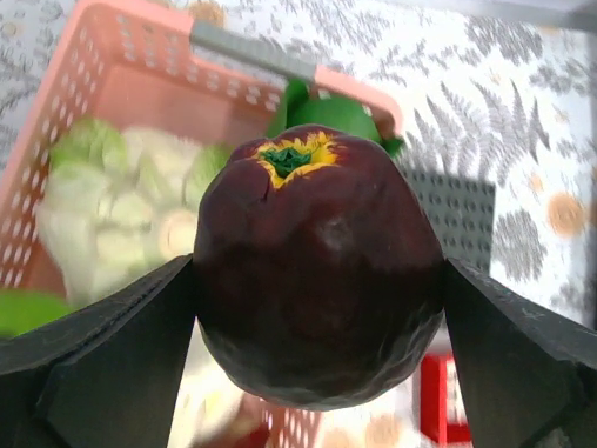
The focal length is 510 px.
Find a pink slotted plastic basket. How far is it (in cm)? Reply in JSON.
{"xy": [79, 73], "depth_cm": 30.9}
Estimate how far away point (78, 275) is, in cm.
27.2
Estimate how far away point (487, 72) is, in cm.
45.2
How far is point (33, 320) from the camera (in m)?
0.222
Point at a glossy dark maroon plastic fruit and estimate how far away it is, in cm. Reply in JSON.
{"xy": [313, 214], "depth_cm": 11.7}
